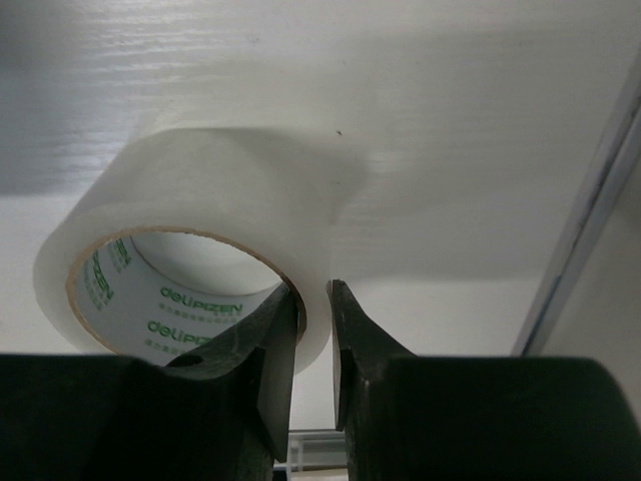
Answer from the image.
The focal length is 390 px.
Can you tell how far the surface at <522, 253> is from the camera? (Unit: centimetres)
17.6 cm
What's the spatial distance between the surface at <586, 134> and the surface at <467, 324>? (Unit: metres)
0.109 m
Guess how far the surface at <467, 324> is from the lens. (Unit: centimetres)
20.8 cm
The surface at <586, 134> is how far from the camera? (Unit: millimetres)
140 mm
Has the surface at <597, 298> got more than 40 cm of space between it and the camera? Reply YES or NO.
NO
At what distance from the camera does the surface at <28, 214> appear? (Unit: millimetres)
162 mm
